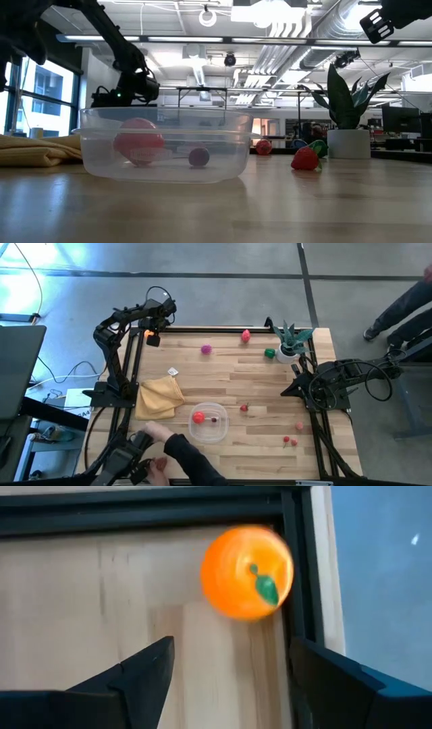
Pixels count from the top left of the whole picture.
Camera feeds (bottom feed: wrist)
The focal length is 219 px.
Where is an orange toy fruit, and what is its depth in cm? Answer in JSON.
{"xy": [245, 570], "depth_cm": 10.7}
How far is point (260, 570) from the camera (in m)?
0.109
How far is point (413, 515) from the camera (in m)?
0.173
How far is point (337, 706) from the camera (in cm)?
7.3
